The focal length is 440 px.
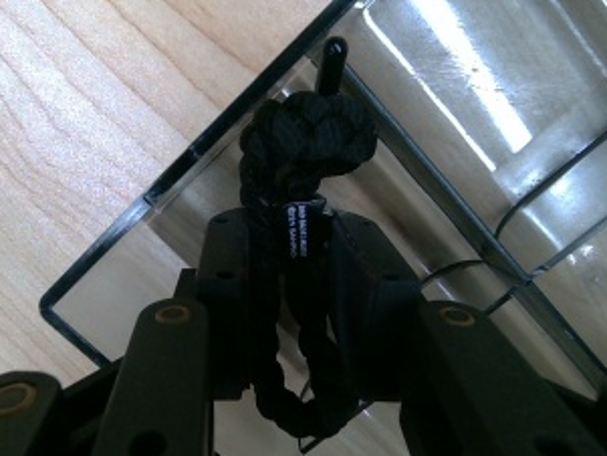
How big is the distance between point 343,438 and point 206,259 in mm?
81

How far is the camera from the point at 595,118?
4.29 inches

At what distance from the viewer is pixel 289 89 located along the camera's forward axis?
0.101 metres

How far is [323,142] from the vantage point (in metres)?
0.071

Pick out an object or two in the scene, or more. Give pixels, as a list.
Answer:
- clear plastic tray (472,111)
- black braided cord (301,162)

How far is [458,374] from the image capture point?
0.059 meters

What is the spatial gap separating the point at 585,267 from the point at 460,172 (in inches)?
1.64

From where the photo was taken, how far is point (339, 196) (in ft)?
0.349

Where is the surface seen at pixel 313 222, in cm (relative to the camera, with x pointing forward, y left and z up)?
(8.8, -0.2, 0.1)

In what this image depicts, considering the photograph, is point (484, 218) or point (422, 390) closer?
point (422, 390)

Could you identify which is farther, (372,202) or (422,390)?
(372,202)

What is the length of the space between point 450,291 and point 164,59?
0.091 metres

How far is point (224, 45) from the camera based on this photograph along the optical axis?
0.098 meters

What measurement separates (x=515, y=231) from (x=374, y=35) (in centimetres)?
5.9

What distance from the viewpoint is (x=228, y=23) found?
0.097m

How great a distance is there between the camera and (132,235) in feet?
0.354

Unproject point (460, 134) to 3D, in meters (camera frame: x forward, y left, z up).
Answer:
(0.107, -0.036, 0.022)
